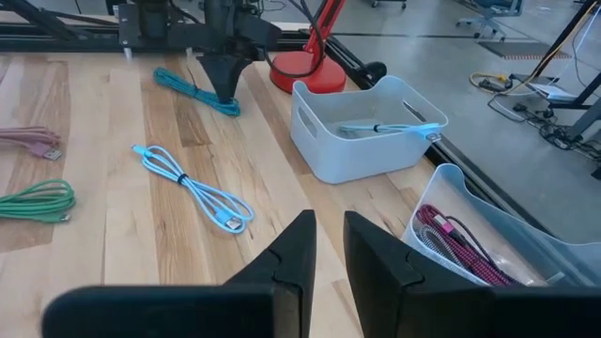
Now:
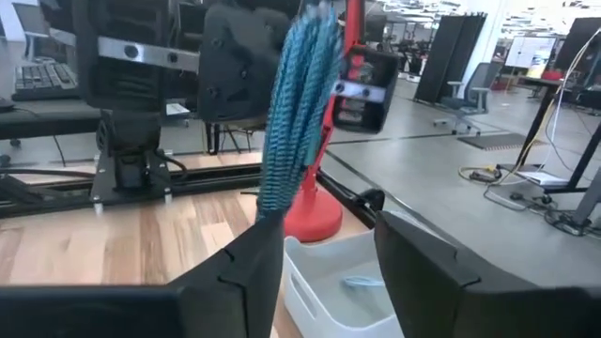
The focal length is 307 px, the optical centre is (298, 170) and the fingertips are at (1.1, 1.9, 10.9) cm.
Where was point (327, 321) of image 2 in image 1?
[324, 136]
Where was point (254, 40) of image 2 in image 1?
out of view
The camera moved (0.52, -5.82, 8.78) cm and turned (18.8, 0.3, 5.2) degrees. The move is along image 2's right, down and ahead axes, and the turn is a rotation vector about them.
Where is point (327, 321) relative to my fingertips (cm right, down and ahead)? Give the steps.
Match in image 1: (324, 136)
Lens distortion: small
Corrected for the turn = (324, 136) rotated by (-18.8, -0.3, -5.2) degrees = (324, 236)
Shift in y = 236 - 321 = -85 px
Pixels from centre = 236 - 170 = 66 px
Depth = (focal length * move down - pixels from centre * move ahead) / shift = (307 * (-5.82) - 66 * 8.78) / (-85) = (-1786.74 - 579.48) / (-85) = -2366.22 / (-85) = 27.8 cm
Right of the camera = (x - centre x) * depth / focal length = (327 - 298) * 27.8 / 307 = 2.6 cm
Down from the camera = (y - centre y) * depth / focal length = (321 - 170) * 27.8 / 307 = 13.7 cm
From the fingertips = (right, down, depth) - fingertips = (2.6, 13.7, 27.8) - (1.1, 1.9, 10.9) = (1.5, 11.8, 16.9) cm
Is that point where the fingertips would close? no
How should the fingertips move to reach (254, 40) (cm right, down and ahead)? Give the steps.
Match in image 1: out of view, so can't triangulate
Estimated depth ≈ 15.0 cm
Right of the camera = (x - centre x) * depth / focal length = (254 - 298) * 15.0 / 307 = -2.1 cm
Down from the camera = (y - centre y) * depth / focal length = (40 - 170) * 15.0 / 307 = -6.4 cm
From the fingertips = (right, down, depth) - fingertips = (-2.1, -6.4, 15.0) - (1.1, 1.9, 10.9) = (-3.2, -8.3, 4.1) cm
Is that point where the fingertips would close? no
